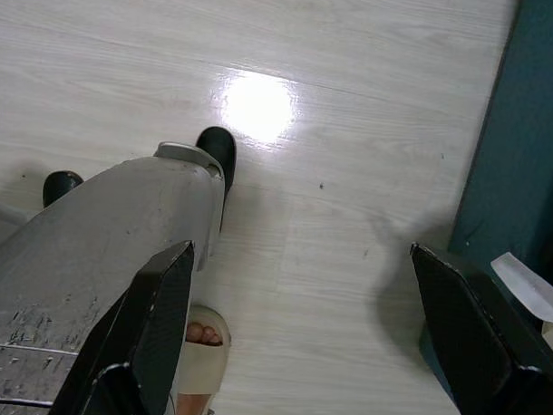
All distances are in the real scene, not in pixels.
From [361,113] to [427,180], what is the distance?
0.168 metres

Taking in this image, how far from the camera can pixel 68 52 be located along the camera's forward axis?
1.718 ft

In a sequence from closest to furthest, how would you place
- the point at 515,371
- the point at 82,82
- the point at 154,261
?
the point at 515,371, the point at 154,261, the point at 82,82

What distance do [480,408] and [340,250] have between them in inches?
22.50

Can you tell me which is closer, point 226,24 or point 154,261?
point 154,261

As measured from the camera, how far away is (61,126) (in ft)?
1.801

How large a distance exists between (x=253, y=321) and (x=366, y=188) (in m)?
0.302

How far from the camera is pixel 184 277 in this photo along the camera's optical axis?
0.100m

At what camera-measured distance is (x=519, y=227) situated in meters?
0.480

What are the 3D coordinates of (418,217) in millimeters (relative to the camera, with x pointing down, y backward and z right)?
(18, -645, 247)

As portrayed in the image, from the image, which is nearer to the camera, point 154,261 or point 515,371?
point 515,371

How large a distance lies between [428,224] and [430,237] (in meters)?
0.024

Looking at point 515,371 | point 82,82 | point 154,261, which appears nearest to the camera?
point 515,371

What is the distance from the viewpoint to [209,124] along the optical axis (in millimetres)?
573

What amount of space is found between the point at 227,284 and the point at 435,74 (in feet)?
1.574

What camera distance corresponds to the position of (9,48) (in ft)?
1.692

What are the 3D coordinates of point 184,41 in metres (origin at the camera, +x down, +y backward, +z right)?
(-0.249, -0.544, -0.138)

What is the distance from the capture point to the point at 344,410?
690 millimetres

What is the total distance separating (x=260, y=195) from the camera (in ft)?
1.944

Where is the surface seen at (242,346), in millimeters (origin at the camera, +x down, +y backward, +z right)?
(244, -645, -61)

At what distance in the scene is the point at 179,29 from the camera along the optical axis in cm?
53.9

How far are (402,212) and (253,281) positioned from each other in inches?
11.18

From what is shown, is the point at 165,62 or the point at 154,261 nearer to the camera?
the point at 154,261
